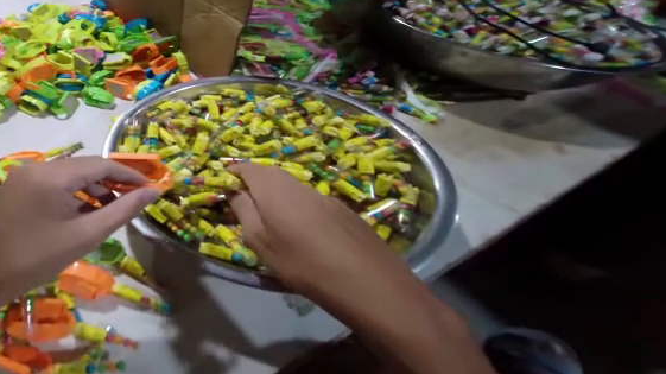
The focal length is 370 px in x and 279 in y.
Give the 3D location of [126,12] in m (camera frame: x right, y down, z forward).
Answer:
(-0.349, -0.438, 0.598)

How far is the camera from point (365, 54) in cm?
67.3

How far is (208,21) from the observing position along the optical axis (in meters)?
0.494

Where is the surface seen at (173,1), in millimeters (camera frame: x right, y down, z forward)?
(-215, -394, 528)

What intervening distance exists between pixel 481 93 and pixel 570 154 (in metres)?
0.147

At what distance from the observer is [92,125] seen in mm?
489

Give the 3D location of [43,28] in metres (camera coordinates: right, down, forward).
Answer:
(-0.450, -0.341, 0.469)

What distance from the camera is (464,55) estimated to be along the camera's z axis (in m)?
0.622

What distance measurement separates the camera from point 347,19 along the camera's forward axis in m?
0.702

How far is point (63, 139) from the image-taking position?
0.455 metres

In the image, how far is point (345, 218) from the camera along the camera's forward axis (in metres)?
0.298

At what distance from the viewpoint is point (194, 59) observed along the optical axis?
23.18 inches

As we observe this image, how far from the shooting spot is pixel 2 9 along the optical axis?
0.629 m

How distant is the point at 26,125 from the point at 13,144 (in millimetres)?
52
